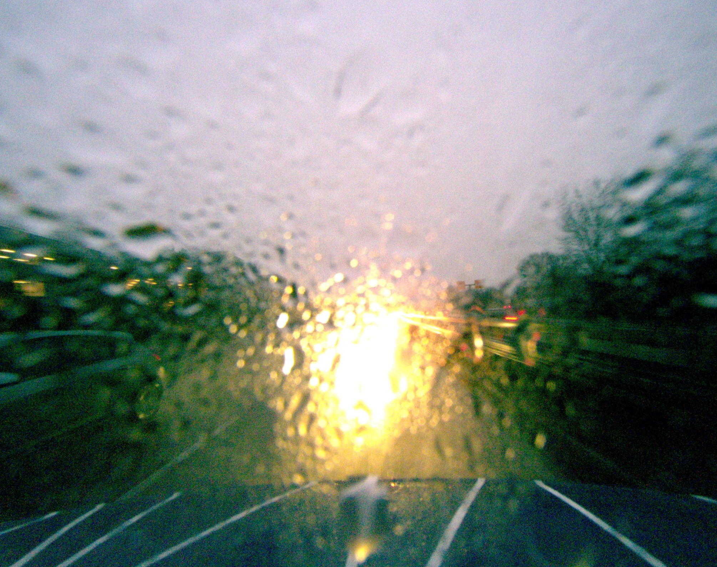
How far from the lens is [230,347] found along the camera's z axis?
59.8 ft

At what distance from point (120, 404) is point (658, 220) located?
116 ft

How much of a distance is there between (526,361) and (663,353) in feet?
9.88

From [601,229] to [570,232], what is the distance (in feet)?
12.2

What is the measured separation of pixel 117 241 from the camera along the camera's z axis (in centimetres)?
2593

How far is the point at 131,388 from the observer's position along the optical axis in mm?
4666

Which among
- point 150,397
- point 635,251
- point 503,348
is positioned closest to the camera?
point 150,397

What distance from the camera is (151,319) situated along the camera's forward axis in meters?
29.8

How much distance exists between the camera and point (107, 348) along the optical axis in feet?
15.4

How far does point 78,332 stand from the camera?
2245 cm

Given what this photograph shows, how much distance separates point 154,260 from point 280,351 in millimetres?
19990

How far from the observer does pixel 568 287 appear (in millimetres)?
42348

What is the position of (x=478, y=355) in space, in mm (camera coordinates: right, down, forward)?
(4069, 2457, 10562)

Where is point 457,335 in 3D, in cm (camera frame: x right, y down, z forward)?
(420, 223, 1336)

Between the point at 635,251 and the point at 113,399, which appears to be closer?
the point at 113,399

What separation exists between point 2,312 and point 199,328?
17658mm

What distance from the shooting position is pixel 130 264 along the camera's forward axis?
86.8ft

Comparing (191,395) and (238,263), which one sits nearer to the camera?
(191,395)

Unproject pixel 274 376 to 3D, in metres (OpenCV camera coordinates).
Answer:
(-2.35, 2.63, 8.99)

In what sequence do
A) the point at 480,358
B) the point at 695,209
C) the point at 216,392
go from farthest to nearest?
the point at 695,209
the point at 480,358
the point at 216,392

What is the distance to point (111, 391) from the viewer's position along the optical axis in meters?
4.35

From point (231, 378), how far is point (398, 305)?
55.7m
